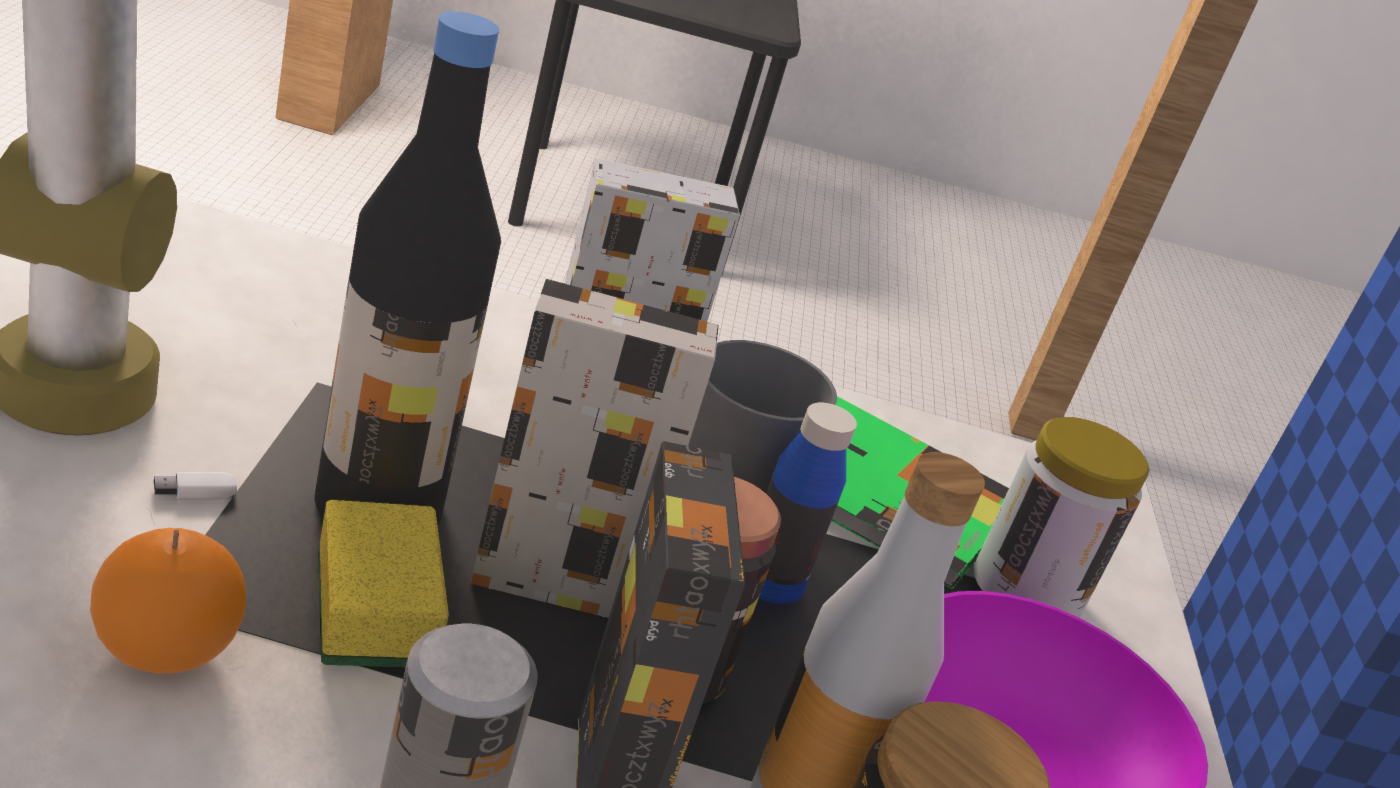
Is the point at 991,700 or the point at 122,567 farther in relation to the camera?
the point at 991,700

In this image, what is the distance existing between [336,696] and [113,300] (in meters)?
0.276

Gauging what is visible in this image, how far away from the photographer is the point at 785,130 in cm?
341.3

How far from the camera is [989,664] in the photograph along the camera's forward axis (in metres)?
0.877

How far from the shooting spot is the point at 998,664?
87.9cm

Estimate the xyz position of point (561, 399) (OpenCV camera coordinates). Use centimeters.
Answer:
(-7.3, 0.3, 77.2)

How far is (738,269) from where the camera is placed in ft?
9.123

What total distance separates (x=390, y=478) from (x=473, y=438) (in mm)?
139

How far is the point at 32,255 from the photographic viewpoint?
31.91 inches

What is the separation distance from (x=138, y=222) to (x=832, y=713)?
463mm

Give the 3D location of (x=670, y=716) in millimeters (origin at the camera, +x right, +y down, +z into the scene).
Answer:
(-13, 141, 645)

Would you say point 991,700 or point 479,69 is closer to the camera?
point 479,69

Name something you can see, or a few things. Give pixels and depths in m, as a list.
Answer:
- USB stick (196, 485): 0.834 m

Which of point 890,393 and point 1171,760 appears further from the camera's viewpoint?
point 890,393

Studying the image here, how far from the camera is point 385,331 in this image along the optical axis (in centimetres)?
77.6

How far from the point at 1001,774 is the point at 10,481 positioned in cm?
55.3

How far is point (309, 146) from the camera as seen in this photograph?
274.2 cm

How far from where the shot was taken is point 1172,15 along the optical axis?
10.658 feet
